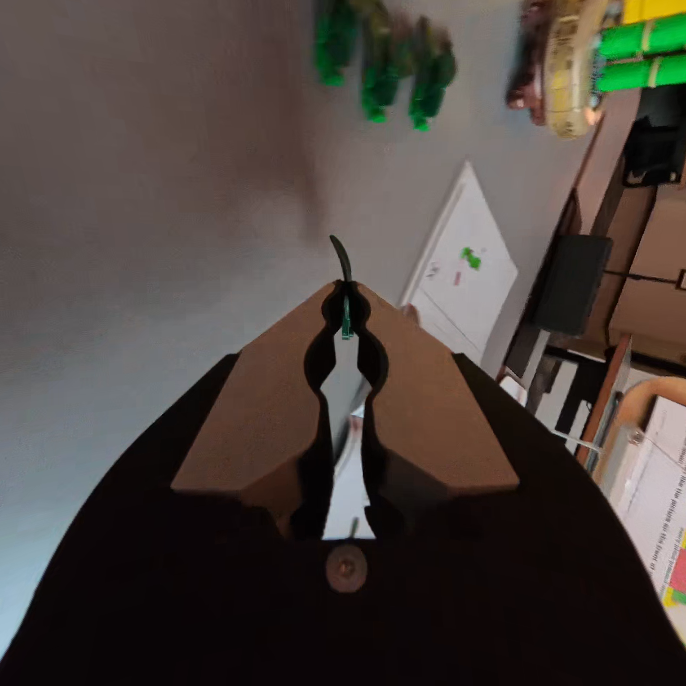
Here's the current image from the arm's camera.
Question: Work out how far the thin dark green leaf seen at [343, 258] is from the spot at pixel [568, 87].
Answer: It comes to 8.4 inches.

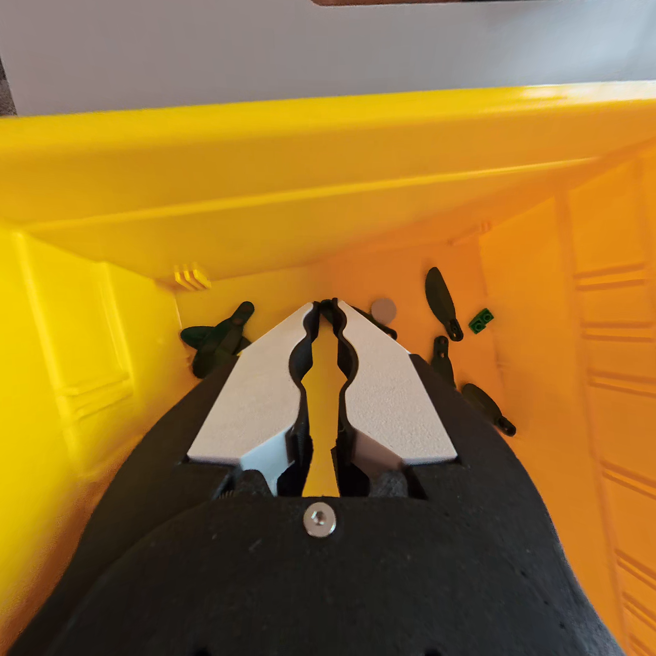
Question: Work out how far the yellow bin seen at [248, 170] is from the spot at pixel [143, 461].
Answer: It comes to 2.8 inches.

